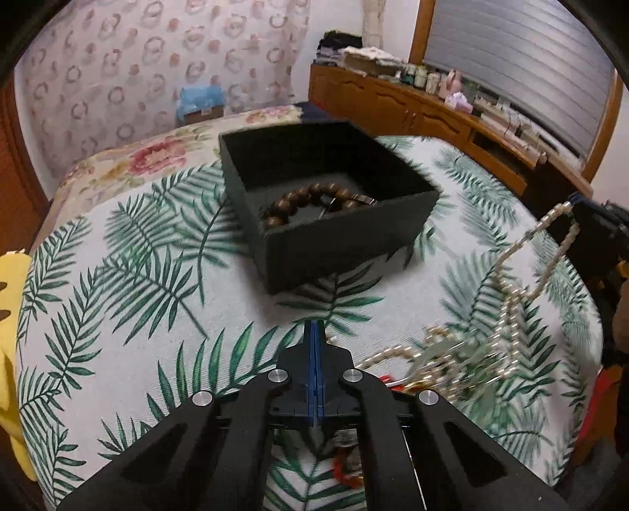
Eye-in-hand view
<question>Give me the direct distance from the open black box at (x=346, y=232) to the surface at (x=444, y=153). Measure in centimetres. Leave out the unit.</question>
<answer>33.6</answer>
